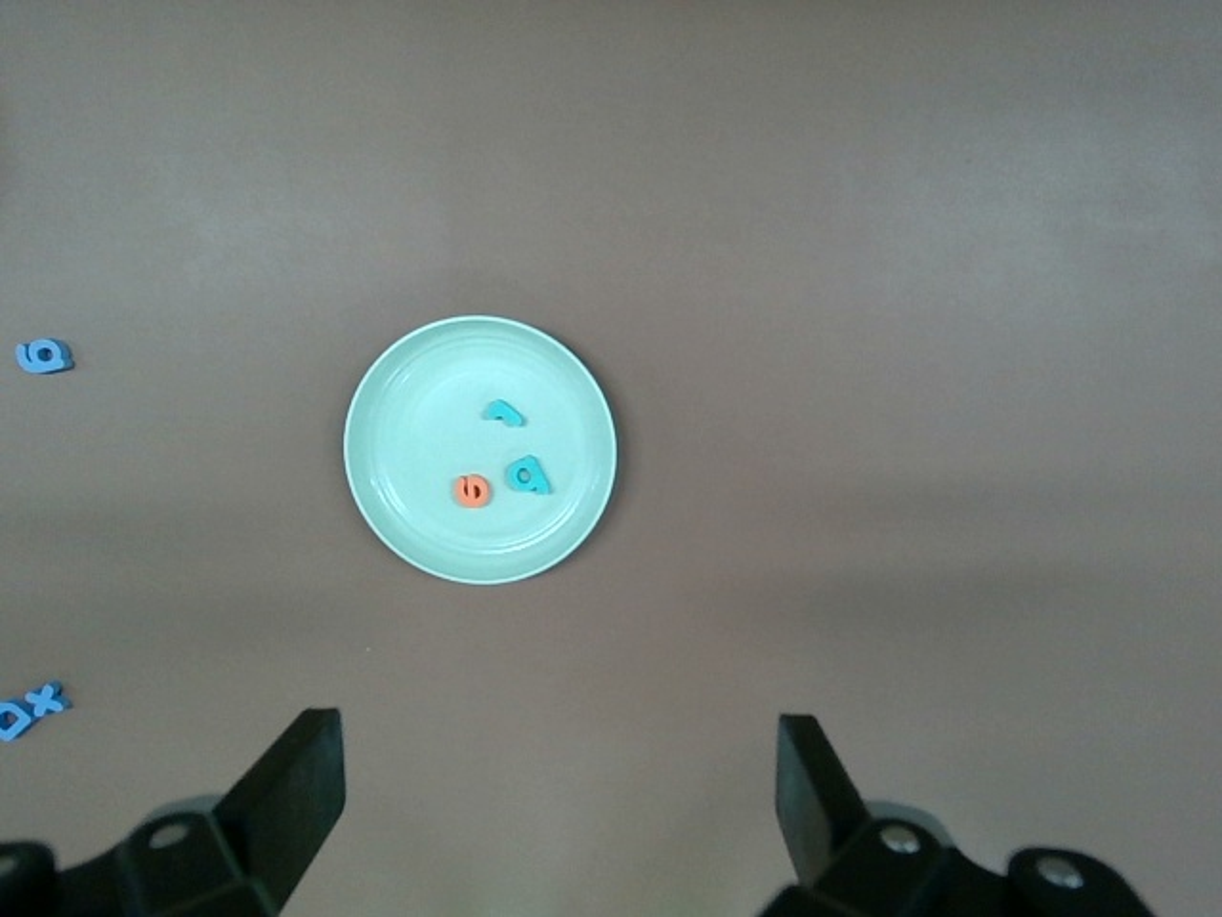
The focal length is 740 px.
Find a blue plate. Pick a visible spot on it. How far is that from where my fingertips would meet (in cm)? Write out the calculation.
Where the fingertips would meet: pixel (567, 730), depth ~ 16.4 cm
Blue plate: pixel (430, 425), depth ~ 55.8 cm
Ahead = object depth - fingertip depth = 55.8 - 16.4 = 39.4 cm
Right of the fingertips ~ -12.9 cm
Down from the fingertips ~ -8.7 cm
Distance = sqrt(ahead**2 + right**2 + down**2) = sqrt(39.4**2 + (-12.9)**2 + (-8.7)**2) = 42.4 cm
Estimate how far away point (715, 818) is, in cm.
62.6
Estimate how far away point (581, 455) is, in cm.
56.0
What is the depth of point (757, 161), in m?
0.53
